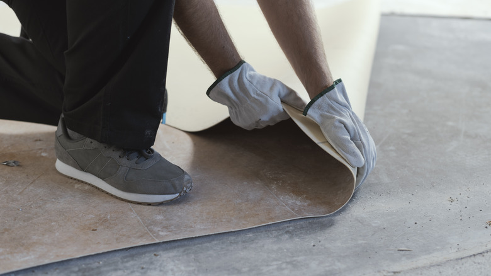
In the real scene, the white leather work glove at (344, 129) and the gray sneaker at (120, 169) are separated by 0.45 m, point to point.
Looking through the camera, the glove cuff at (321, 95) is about 1.49 m away.
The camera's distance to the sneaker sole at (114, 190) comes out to 1.46 m.
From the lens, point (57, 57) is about 1.56 m away.
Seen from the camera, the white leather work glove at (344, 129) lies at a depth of 1.45 m.
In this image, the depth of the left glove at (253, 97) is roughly 1.51 m.
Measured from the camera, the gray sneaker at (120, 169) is 1.46 m away.
